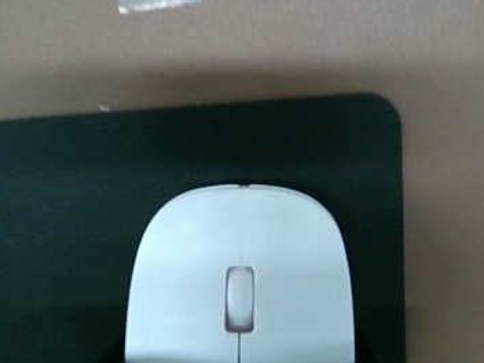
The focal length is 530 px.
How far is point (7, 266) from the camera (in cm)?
16.4
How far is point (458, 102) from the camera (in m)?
0.16
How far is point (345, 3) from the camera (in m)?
0.15
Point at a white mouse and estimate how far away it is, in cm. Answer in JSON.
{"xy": [238, 341], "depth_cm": 13.2}
